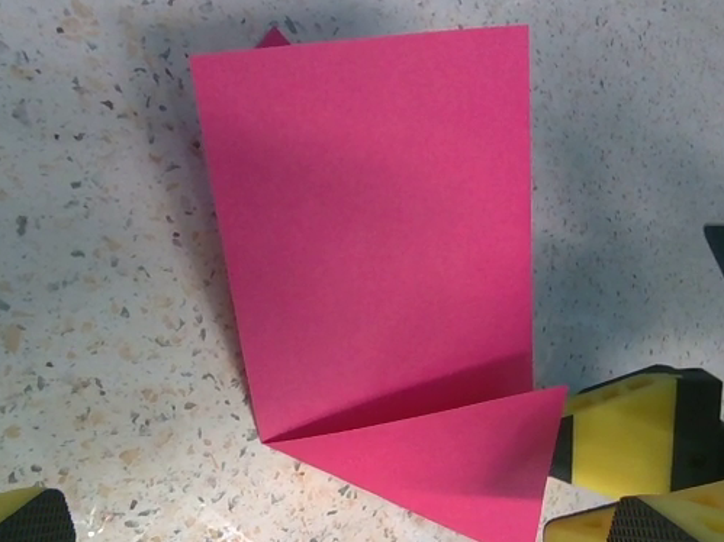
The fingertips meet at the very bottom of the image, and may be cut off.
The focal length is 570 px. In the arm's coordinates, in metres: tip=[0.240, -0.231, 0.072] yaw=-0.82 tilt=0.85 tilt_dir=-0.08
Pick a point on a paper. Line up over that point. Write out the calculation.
Paper: pixel (369, 160)
Spot straight below the gripper: (179, 459)
Gap right in the picture ~ 0.035 m
Gap up in the picture ~ 0.075 m
Picture right, in the arm's axes = (cos(yaw), sin(yaw)) = (cos(-0.82), sin(-0.82)) = (0.682, -0.731)
Picture up, in the arm's axes = (-sin(yaw), cos(yaw)) = (0.731, 0.682)
Move = gap right * picture right + gap up * picture up = 0.035 * (0.682, -0.731) + 0.075 * (0.731, 0.682) = (0.079, 0.026) m
New position = tip + move = (0.240, -0.231) + (0.079, 0.026) = (0.319, -0.205) m
Length of the move = sqrt(0.079**2 + 0.026**2) = 0.083 m
Lined up before moving (within 0.02 m)? 0.083 >= 0.02, so no
